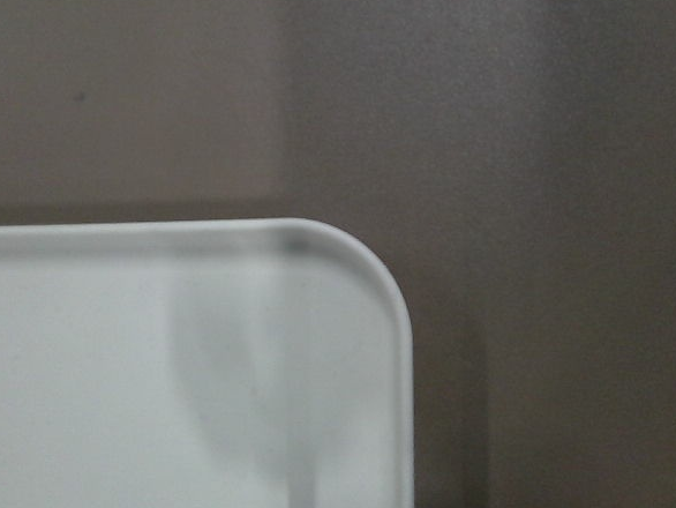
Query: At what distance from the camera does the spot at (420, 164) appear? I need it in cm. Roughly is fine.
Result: 16
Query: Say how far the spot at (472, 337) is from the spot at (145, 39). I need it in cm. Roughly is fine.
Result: 14
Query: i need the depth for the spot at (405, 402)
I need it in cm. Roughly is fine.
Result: 16
